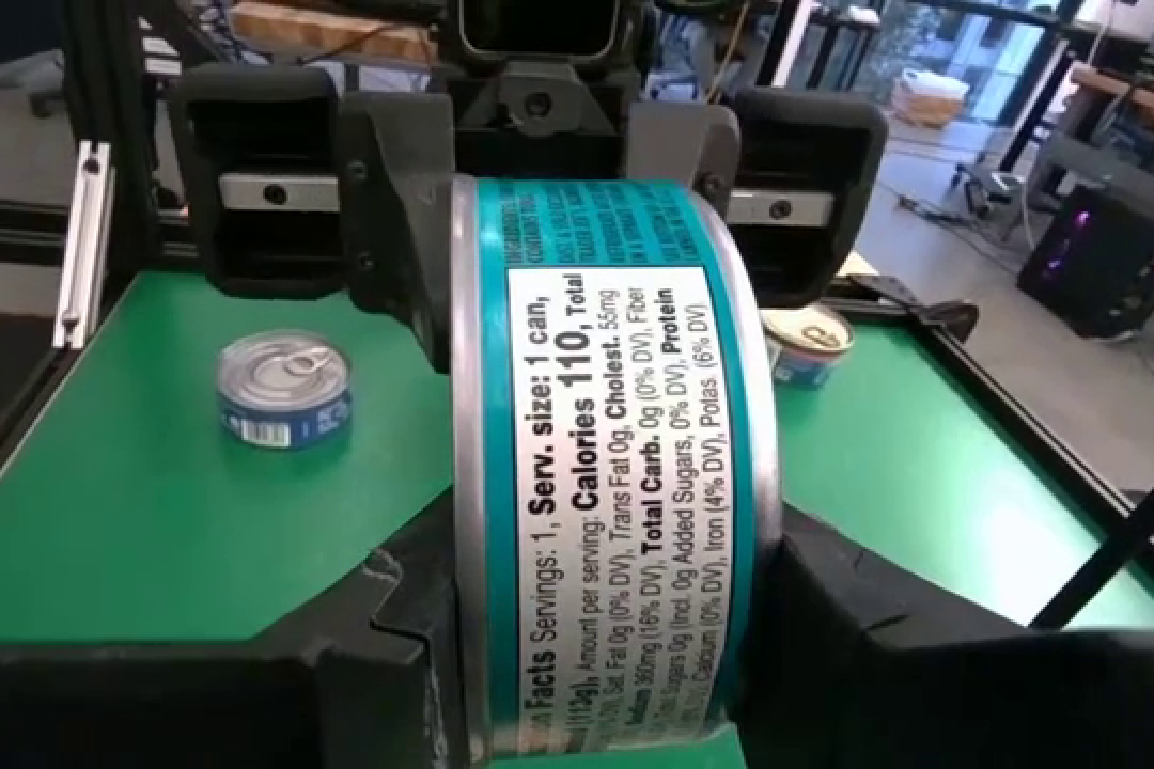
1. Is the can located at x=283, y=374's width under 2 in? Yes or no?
no
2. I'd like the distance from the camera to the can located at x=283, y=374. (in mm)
The can located at x=283, y=374 sits 441 mm from the camera.
